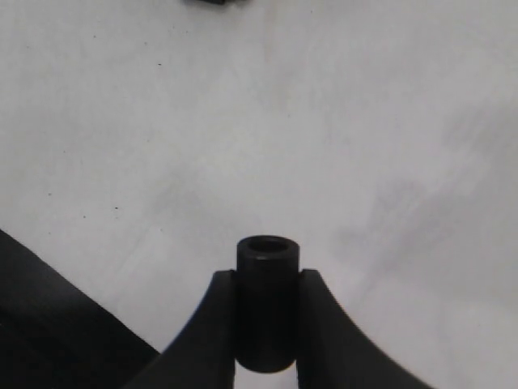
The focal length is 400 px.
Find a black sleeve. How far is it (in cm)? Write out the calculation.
Pixel: (267, 267)
Opposite edges: (267, 235), (267, 372)
Size in pixels = 372 - 235 = 137 px
Actual size ~ 3.6 cm
Depth = focal length * actual size / size in pixels = 400 * 3.6 / 137 = 10.5 cm
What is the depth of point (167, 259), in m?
0.28
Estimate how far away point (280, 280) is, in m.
0.10
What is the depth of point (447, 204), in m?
0.27
